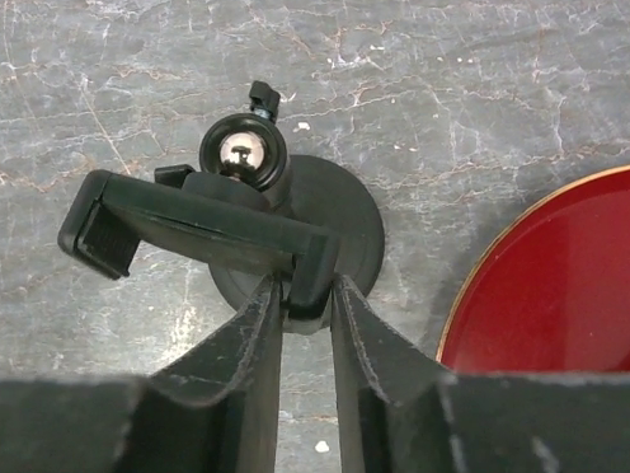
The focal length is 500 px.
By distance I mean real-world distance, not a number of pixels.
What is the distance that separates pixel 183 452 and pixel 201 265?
28.5cm

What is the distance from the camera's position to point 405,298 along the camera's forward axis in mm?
312

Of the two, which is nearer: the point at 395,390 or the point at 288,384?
the point at 395,390

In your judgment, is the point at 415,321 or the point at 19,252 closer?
the point at 415,321

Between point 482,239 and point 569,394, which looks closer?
point 569,394

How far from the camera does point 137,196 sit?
14.0cm

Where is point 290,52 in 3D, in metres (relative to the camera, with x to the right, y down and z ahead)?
(-0.017, -0.129, 0.344)

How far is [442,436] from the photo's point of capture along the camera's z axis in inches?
1.34

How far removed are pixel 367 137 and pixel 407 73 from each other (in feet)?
0.18

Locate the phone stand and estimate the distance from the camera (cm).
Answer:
(215, 221), 13.5 cm

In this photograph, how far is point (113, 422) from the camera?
0.03 m

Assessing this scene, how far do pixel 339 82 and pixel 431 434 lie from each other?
324 mm

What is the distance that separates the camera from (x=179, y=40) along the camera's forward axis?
349 millimetres

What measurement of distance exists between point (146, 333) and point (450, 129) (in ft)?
0.78

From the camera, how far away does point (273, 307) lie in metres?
0.12

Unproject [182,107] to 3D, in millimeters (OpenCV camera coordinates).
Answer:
(-92, -90, 341)

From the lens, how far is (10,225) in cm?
33.3

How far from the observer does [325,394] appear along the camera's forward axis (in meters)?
0.30
